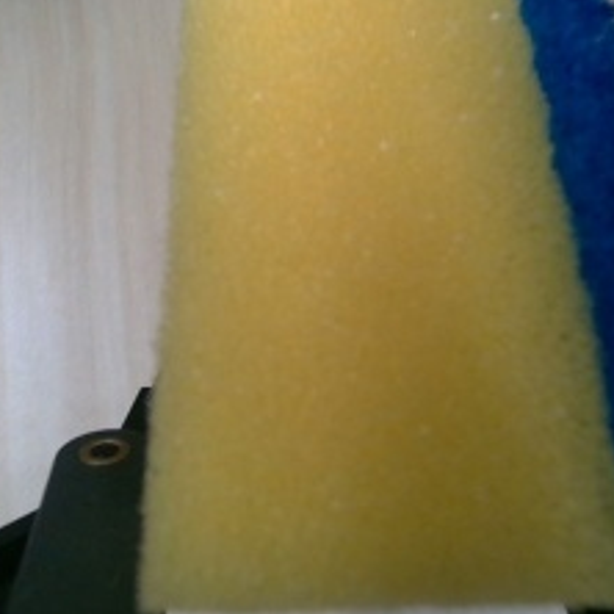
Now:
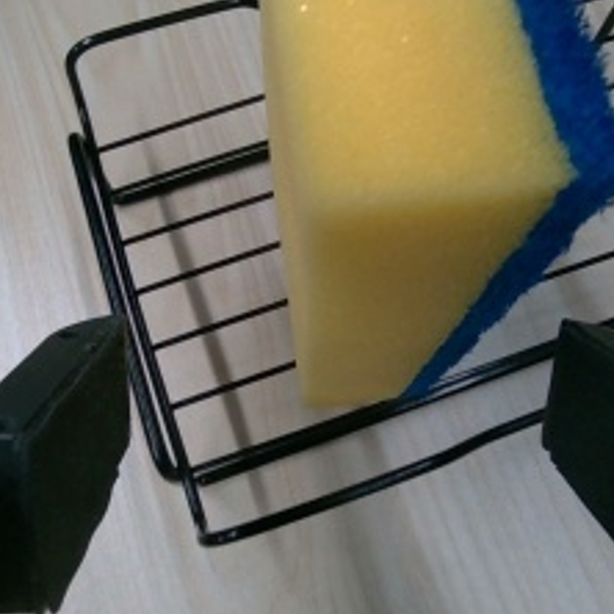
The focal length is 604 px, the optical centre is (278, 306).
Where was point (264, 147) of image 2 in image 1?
hidden
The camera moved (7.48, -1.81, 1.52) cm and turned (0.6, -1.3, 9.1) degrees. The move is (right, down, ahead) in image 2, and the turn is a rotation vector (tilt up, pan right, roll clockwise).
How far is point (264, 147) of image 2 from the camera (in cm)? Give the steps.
Match in image 1: hidden, so can't triangulate
Depth ≈ 22.8 cm
